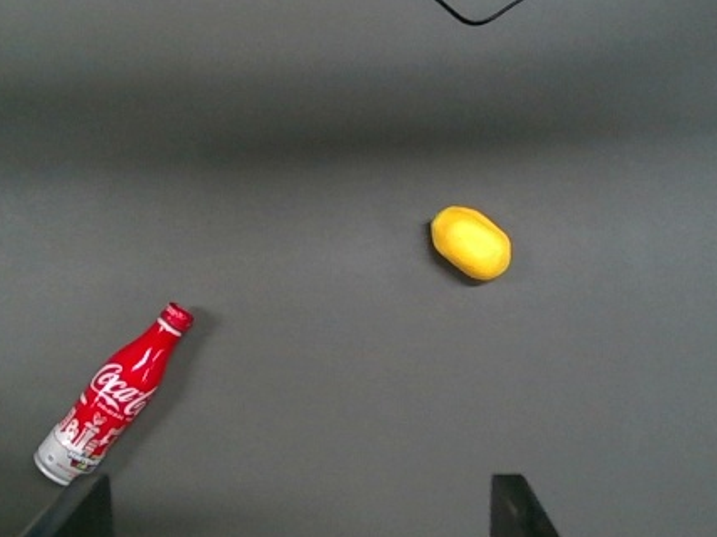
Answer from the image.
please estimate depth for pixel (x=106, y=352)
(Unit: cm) 62.3 cm.
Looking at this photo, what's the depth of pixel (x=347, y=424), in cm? 63.2 cm.
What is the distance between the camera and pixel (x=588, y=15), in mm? 667 mm.
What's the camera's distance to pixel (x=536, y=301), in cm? 64.7 cm.
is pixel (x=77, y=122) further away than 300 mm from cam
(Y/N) Y.
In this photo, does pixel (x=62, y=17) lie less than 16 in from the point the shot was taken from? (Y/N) N.
